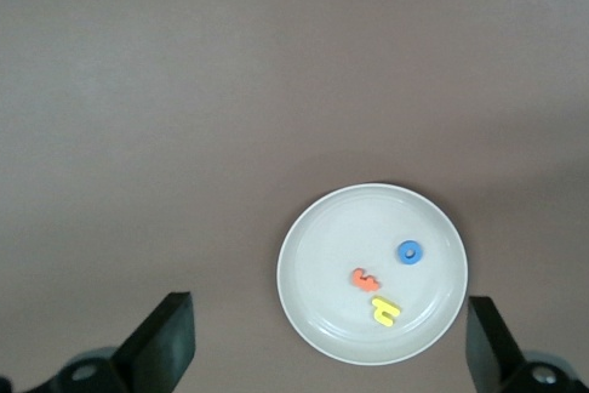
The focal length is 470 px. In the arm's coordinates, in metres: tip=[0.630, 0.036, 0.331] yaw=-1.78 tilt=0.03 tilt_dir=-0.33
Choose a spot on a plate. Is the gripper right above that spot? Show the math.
Plate: pixel (371, 272)
Spot straight below the gripper: (351, 163)
Gap right in the picture ≈ 0.020 m
Gap up in the picture ≈ -0.119 m
Picture right, in the arm's axes = (cos(yaw), sin(yaw)) = (cos(-1.78), sin(-1.78)) = (-0.208, -0.978)
Picture up, in the arm's axes = (-sin(yaw), cos(yaw)) = (0.978, -0.208)
Move = gap right · picture right + gap up · picture up = 0.020 · (-0.208, -0.978) + (-0.119) · (0.978, -0.208) = (-0.121, 0.005) m
Goal = tip + move = (0.630, 0.036) + (-0.121, 0.005) = (0.509, 0.041) m
Distance to move = √((-0.121)² + 0.005²) = 0.121 m
Lined up (within 0.02 m)? 0.121 ≥ 0.02, so no
